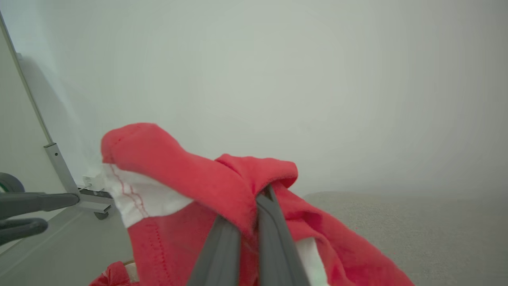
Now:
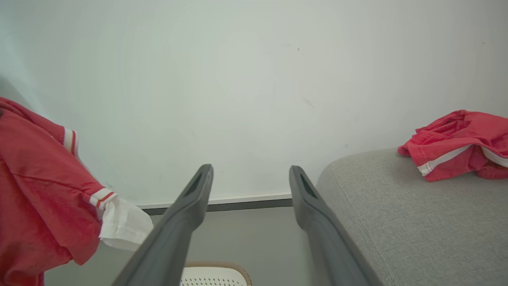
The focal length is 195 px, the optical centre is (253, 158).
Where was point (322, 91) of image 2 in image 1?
[323, 125]
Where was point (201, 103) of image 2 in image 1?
[206, 113]
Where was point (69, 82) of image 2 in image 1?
[91, 72]
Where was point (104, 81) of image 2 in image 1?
[121, 77]
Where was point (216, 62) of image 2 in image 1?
[225, 79]
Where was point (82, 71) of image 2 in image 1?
[104, 64]
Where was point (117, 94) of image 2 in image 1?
[131, 91]
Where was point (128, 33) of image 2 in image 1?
[148, 38]
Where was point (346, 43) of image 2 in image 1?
[355, 82]
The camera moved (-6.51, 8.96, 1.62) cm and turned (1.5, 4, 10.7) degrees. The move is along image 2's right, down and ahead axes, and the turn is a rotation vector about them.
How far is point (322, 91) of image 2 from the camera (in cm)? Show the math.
Match in image 1: (323, 125)
Lens distortion: small
Without the rotation = (323, 125) rotated by (-1.5, -4, -10.7) degrees = (301, 120)
Shift in y = 120 - 91 = 29 px
Pixels from centre = 120 - 158 = -38 px
Depth = (focal length × move down - pixels from centre × move ahead) / shift = (195 × 8.96 - (-38) × 1.62) / 29 = (1747.2 - (-61.56)) / 29 = 1808.76 / 29 = 62.4 cm
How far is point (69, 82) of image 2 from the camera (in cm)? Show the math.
Match in image 1: (91, 72)
Lens distortion: too large to triangulate
Estimated depth ≈ 69.7 cm
